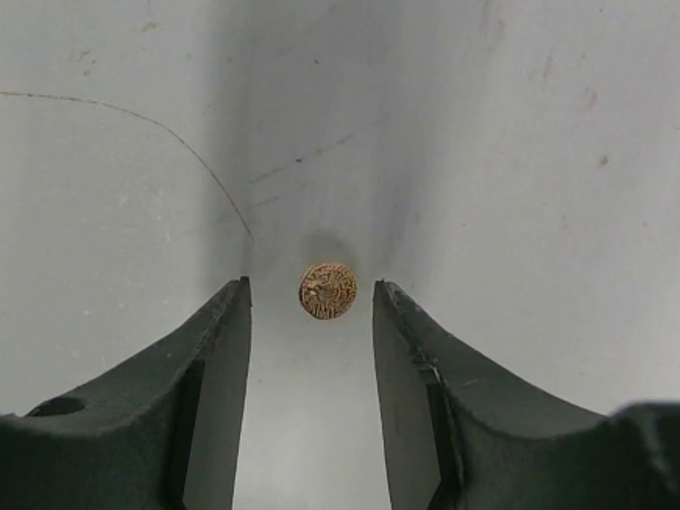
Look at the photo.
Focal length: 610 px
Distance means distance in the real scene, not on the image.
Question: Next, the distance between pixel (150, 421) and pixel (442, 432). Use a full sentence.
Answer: The vector from pixel (150, 421) to pixel (442, 432) has a length of 0.033 meters.

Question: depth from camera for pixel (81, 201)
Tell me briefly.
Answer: The range from the camera to pixel (81, 201) is 0.142 meters.

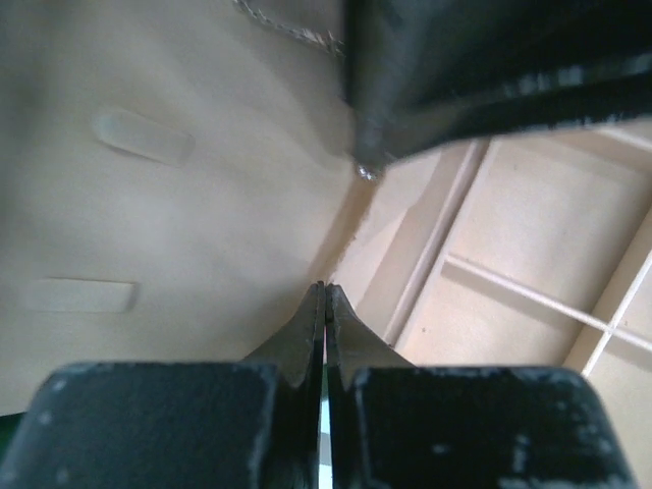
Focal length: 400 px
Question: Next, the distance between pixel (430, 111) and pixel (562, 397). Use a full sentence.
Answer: The vector from pixel (430, 111) to pixel (562, 397) has a length of 0.066 meters.

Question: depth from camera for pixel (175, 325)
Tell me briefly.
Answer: The range from the camera to pixel (175, 325) is 0.112 meters.

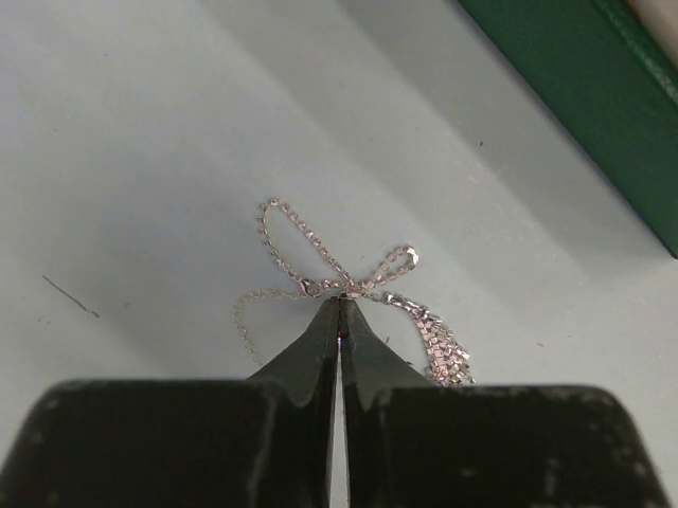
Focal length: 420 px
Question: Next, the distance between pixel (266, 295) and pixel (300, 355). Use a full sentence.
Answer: The vector from pixel (266, 295) to pixel (300, 355) has a length of 0.065 meters.

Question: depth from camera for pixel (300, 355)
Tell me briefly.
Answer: The range from the camera to pixel (300, 355) is 0.092 meters.

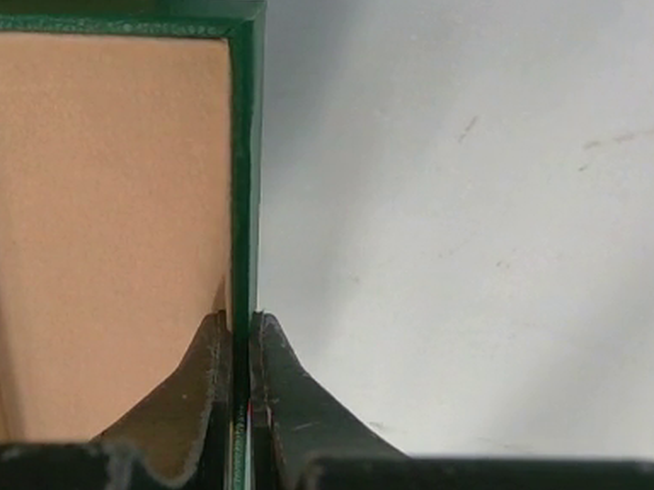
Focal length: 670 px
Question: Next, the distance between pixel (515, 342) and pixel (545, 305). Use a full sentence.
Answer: The vector from pixel (515, 342) to pixel (545, 305) has a length of 0.019 meters.

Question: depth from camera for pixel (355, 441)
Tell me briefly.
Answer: The range from the camera to pixel (355, 441) is 0.079 meters.

